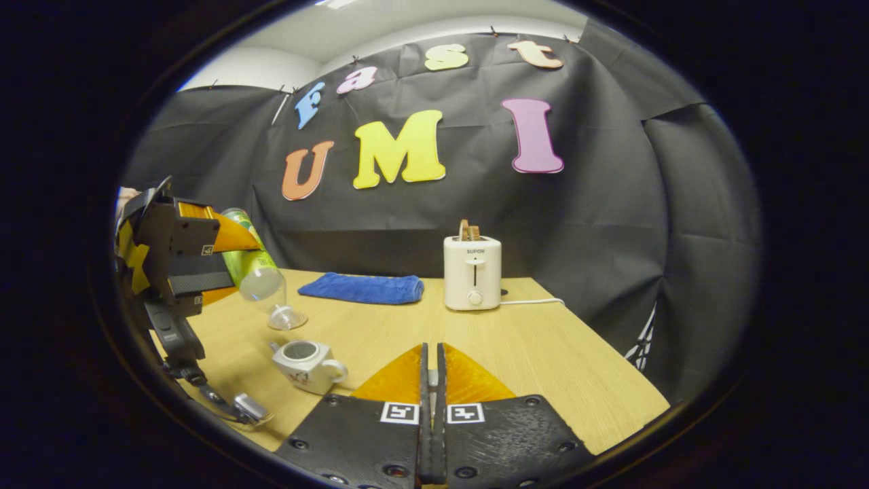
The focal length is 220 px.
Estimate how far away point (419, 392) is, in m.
0.081
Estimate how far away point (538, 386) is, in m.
0.188
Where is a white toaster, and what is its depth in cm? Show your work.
Pixel: (472, 257)
Edges: (444, 273), (500, 273)
Size in the image = 500 - 444 = 56 px
Physical size ≈ 12.0 cm
Distance = focal length × physical size / size in the image = 220 × 12.0 / 56 = 47.1 cm
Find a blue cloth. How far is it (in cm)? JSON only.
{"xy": [357, 289], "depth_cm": 55.2}
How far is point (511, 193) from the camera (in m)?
0.592
